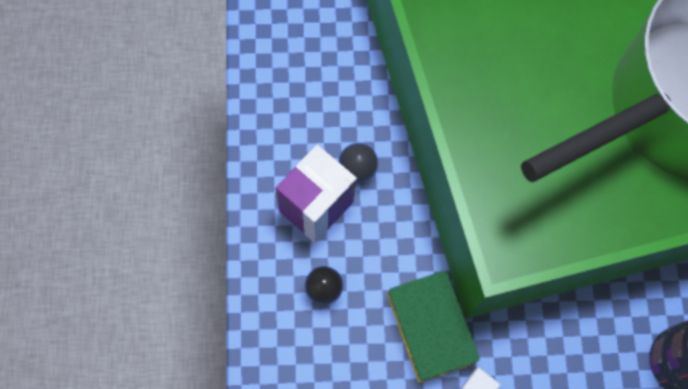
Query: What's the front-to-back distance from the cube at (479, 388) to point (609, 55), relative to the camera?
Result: around 13.9 centimetres
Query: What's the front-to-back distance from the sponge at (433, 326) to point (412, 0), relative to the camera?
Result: around 13.7 centimetres
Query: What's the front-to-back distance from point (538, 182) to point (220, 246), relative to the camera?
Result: around 85.9 centimetres
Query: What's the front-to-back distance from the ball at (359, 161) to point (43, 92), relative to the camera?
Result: around 99.1 centimetres
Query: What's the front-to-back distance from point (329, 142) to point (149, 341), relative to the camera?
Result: around 78.7 centimetres
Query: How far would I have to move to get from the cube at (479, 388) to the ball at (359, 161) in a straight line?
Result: around 25.9 centimetres
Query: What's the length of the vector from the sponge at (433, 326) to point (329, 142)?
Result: around 23.3 centimetres
